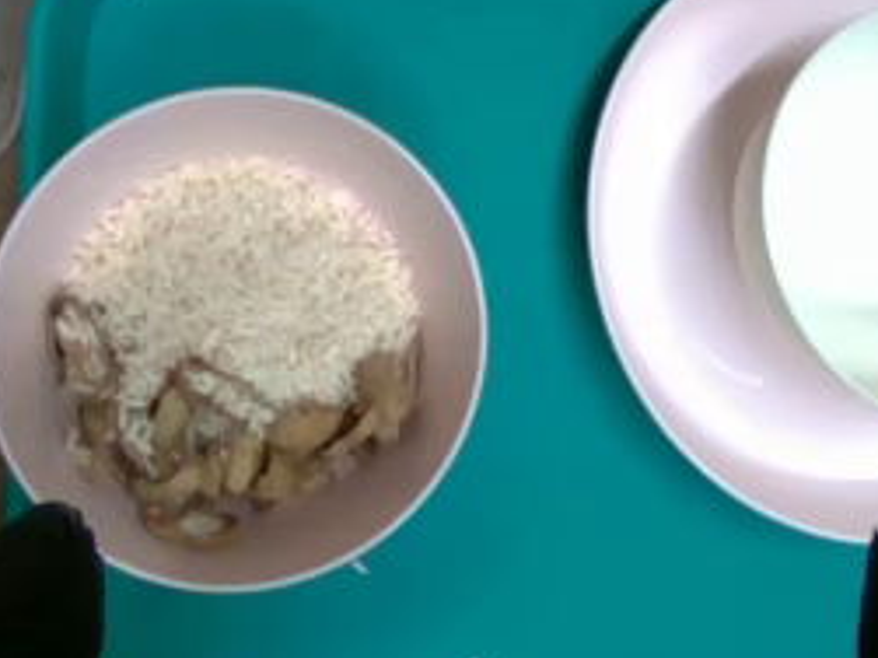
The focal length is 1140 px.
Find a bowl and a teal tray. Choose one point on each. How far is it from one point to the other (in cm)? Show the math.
Bowl: at (323, 530), depth ≈ 28.3 cm
Teal tray: at (589, 635), depth ≈ 32.8 cm
Gap in the image plane ≈ 8.3 cm
Depth gap = 32.8 − 28.3 = 4.5 cm
Distance = √(gap in the image plane² + depth gap²) = √(8.3² + 4.5²) = 9.4 cm
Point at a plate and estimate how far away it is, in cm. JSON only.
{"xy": [837, 463], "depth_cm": 34.3}
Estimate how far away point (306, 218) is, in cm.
31.1
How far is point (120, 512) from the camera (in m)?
0.28
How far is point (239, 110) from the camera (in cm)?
29.0
